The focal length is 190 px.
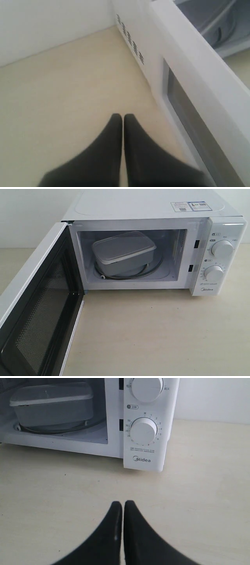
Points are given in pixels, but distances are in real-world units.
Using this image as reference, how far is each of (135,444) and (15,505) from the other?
0.244 m

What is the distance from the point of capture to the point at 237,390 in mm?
572

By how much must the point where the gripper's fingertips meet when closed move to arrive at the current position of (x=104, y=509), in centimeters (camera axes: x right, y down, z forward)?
(-3.6, 4.8, 21.7)

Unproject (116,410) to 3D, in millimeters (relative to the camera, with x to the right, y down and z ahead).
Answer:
(-15, -100, 360)

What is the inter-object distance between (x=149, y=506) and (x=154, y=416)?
0.157m

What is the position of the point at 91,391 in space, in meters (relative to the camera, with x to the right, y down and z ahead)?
(-0.080, -0.178, 0.479)

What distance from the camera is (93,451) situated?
0.440m

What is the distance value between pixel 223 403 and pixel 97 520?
0.530 m

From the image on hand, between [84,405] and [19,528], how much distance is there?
0.298 m

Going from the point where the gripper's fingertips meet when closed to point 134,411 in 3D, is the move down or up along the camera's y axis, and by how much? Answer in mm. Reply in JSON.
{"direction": "up", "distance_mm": 122}

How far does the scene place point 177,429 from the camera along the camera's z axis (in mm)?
599

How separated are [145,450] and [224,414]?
1.306 ft

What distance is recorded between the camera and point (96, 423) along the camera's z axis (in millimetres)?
492

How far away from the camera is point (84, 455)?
47.9cm

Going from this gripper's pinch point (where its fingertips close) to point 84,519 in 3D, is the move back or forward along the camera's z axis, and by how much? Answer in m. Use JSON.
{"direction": "forward", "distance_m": 0.201}

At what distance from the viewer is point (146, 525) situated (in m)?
0.087

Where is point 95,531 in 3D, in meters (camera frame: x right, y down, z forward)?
(-0.012, 0.029, 0.082)

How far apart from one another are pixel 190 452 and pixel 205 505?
179 mm

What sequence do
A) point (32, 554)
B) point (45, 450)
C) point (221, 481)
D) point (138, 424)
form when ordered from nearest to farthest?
point (32, 554), point (138, 424), point (221, 481), point (45, 450)

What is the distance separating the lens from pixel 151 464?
38.5 cm

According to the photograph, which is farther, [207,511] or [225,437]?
[225,437]

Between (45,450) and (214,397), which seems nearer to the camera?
(45,450)

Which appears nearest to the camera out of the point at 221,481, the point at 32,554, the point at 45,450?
the point at 32,554

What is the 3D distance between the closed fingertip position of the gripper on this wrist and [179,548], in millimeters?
199

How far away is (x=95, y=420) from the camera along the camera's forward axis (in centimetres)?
49.8

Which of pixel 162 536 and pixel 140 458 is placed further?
pixel 140 458

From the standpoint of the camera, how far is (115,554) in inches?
2.54
